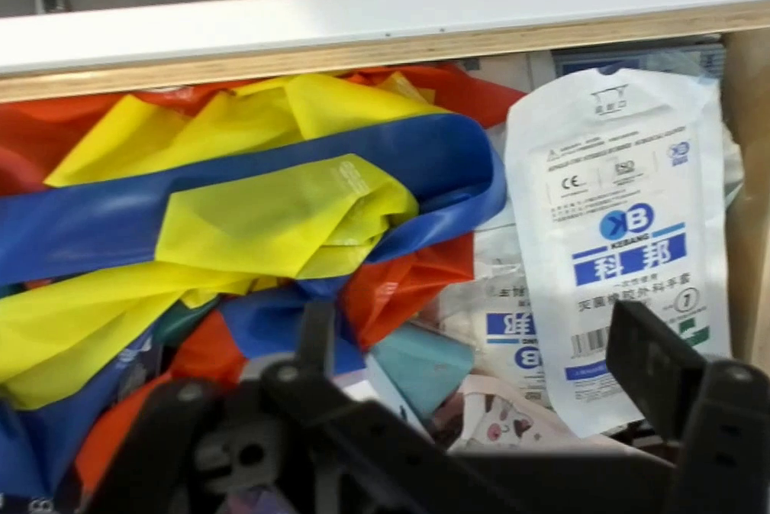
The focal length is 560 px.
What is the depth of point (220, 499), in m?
0.115
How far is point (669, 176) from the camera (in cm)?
34.0
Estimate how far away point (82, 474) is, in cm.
35.2
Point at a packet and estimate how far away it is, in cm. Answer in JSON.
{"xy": [614, 154], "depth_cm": 33.2}
